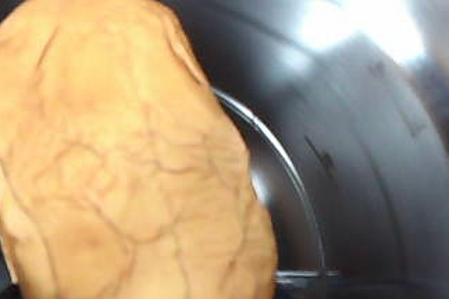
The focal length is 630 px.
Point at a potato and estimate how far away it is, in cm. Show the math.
Location: (134, 225)
Edge pixels: (3, 247), (252, 188)
Size in the image = sqrt((252 - 3)**2 + (247 - 188)**2) = 256 px
Physical size ~ 4.4 cm
Depth = focal length * physical size / size in the image = 630 * 4.4 / 256 = 10.8 cm
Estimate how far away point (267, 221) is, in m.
0.112
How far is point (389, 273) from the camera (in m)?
0.130
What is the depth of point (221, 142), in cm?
11.2
